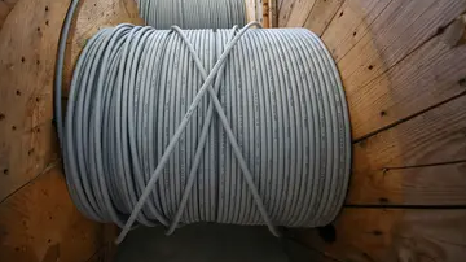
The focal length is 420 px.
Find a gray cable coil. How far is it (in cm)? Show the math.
Location: (201, 143)
Edges: (64, 125), (348, 132)
Span in the image = sqrt((348 - 64)^2 + (132 - 125)^2) = 284 px
Physical span: about 54.8 cm
Depth = focal length * physical span / span in the image = 420 * 54.8 / 284 = 81.0 cm
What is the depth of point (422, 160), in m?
0.62
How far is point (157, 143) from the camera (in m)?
0.79
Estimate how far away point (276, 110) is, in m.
0.79
